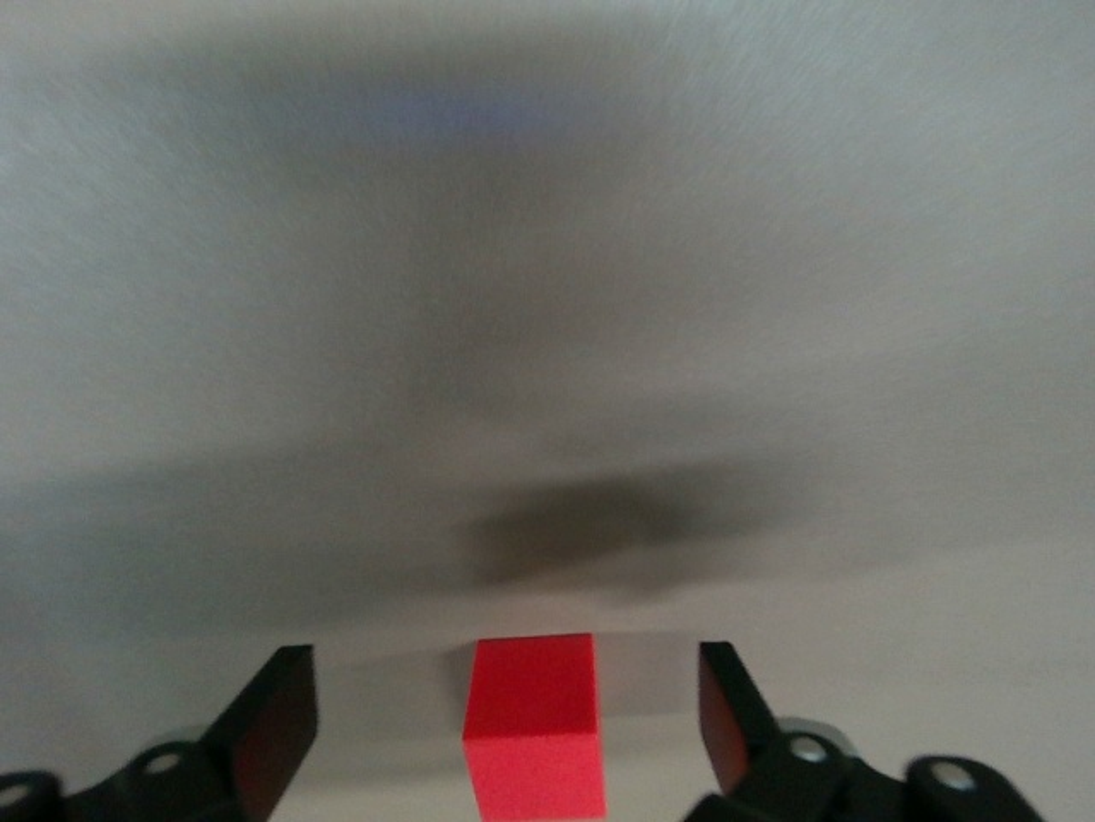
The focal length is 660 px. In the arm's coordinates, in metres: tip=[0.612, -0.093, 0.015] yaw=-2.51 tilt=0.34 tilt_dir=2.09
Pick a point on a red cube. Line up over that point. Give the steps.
Red cube: pixel (534, 723)
Going straight down, the gripper lands at: (516, 580)
Error right in the image ≈ 0.006 m
Error up in the image ≈ -0.024 m
Image right, in the arm's axes = (cos(yaw), sin(yaw)) = (cos(-2.51), sin(-2.51)) = (-0.807, -0.590)
Image up, in the arm's axes = (-sin(yaw), cos(yaw)) = (0.590, -0.807)
Move = error right × image right + error up × image up = 0.006 × (-0.807, -0.590) + (-0.024) × (0.590, -0.807) = (-0.019, 0.016) m
New position = tip + move = (0.612, -0.093) + (-0.019, 0.016) = (0.593, -0.077) m
Length of the move = √((-0.019)² + 0.016²) = 0.025 m
Lined up before the move (within 0.02 m)? 0.025 ≥ 0.02, so no
